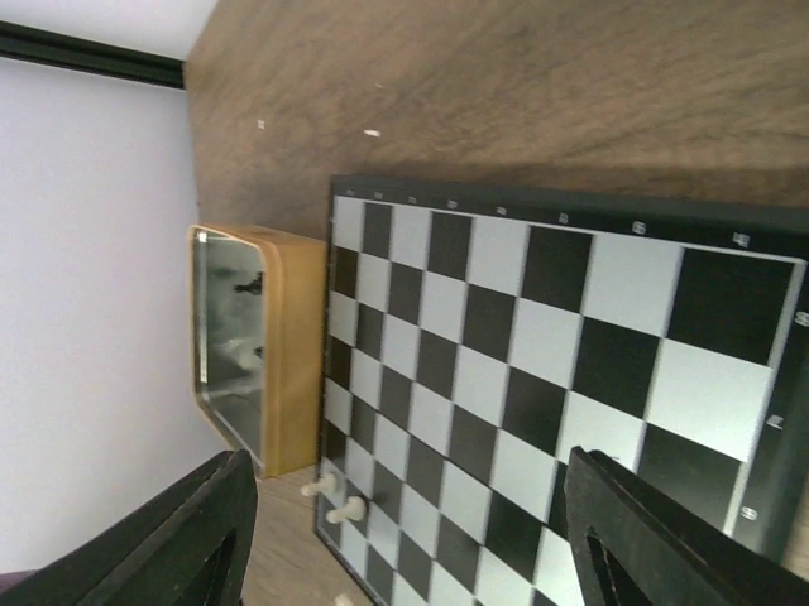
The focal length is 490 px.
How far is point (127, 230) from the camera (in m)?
0.635
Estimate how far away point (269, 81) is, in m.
0.434
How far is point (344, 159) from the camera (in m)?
0.349
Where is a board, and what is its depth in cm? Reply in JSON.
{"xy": [512, 327], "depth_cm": 22.0}
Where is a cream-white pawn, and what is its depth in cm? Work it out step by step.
Location: (355, 510)
Edge pixels: (329, 511), (366, 507)
Size in the image = sqrt((366 - 329)^2 + (511 - 507)^2) = 37 px
Actual size ≈ 2.4 cm
Depth = focal length * actual size / size in the image = 490 * 2.4 / 37 = 31.8 cm
